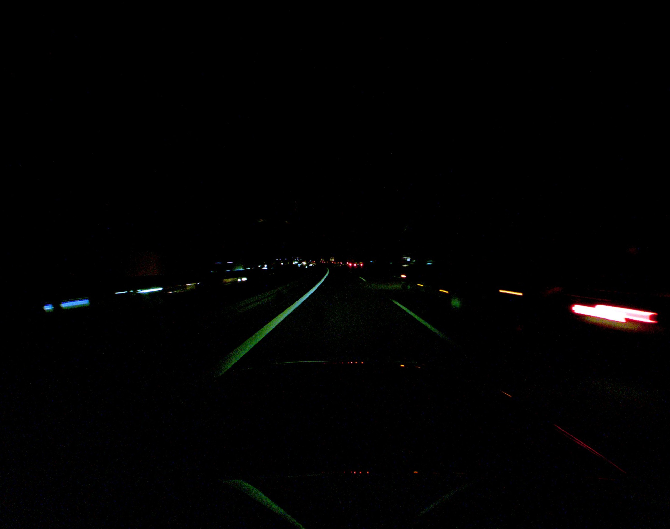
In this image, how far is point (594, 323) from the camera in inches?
114

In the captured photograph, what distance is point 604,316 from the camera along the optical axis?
2901mm

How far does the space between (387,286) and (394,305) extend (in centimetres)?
756

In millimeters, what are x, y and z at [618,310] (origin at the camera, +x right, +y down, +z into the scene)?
(2991, 502, 2685)

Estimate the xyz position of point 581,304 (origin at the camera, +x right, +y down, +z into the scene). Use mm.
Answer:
(2932, 492, 3037)

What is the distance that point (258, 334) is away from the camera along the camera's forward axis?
5619 millimetres

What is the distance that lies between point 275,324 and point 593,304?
5899 mm

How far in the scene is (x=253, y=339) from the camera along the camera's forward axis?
5187 millimetres

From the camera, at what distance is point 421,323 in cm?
619

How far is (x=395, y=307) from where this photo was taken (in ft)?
28.3

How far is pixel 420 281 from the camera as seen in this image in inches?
364

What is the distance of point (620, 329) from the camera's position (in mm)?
2924

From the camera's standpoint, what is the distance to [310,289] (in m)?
15.1

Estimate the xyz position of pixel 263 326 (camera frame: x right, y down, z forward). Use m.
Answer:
(-1.89, 1.56, 6.18)
